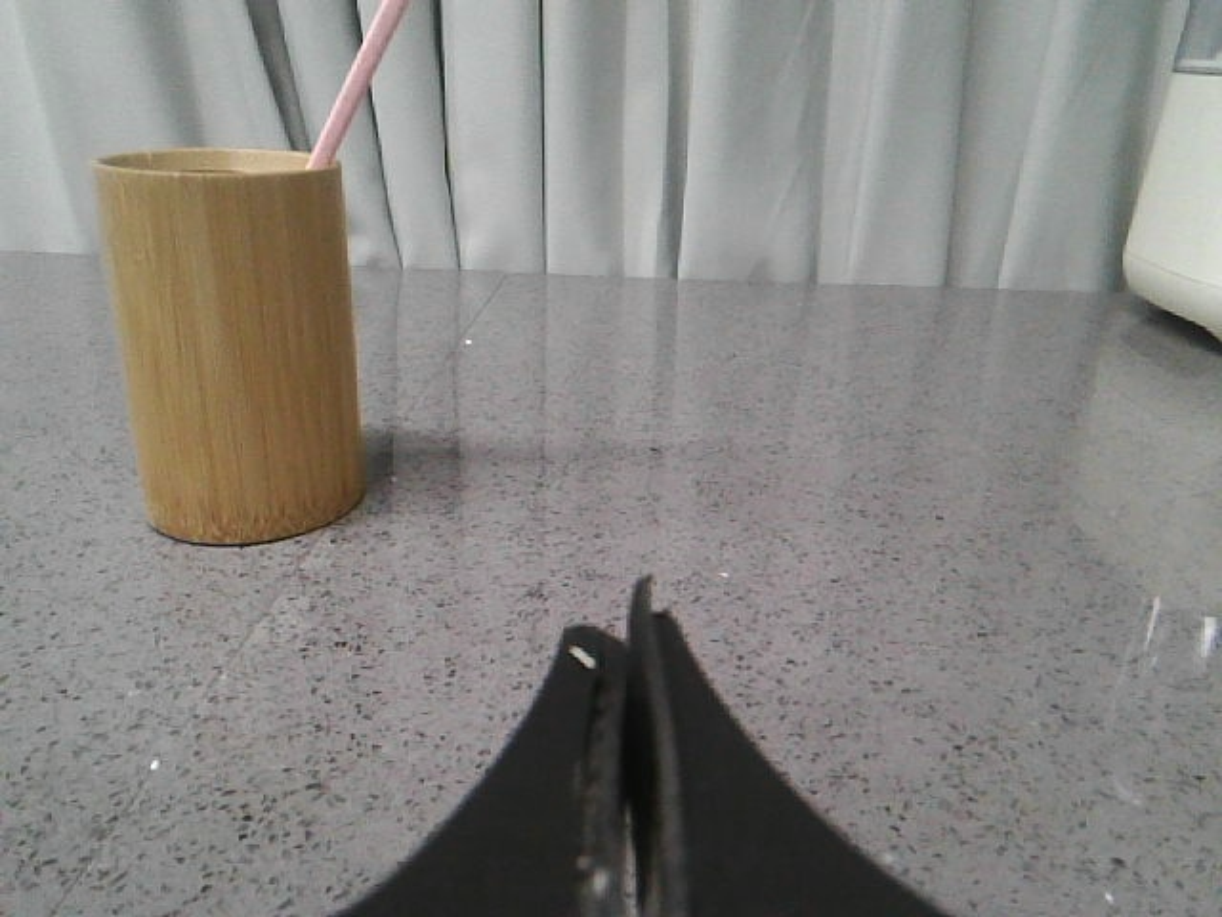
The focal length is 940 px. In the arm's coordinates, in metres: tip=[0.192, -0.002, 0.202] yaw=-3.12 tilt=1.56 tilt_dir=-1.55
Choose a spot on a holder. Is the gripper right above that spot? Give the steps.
Holder: pixel (233, 344)
Where the gripper would land: below the image
Error right in the image ≈ -0.129 m
Error up in the image ≈ 0.205 m
Image right, in the arm's axes = (cos(yaw), sin(yaw)) = (cos(-3.12), sin(-3.12)) = (-1.000, -0.022)
Image up, in the arm's axes = (-sin(yaw), cos(yaw)) = (0.022, -1.000)
Move = error right * image right + error up * image up = -0.129 * (-1.000, -0.022) + 0.205 * (0.022, -1.000) = (0.134, -0.202) m
New position = tip + move = (0.192, -0.002) + (0.134, -0.202) = (0.326, -0.204) m
Distance to move = sqrt(0.134^2 + (-0.202)^2) = 0.242 m
Lined up (within 0.02 m)? 0.242 >= 0.02, so no
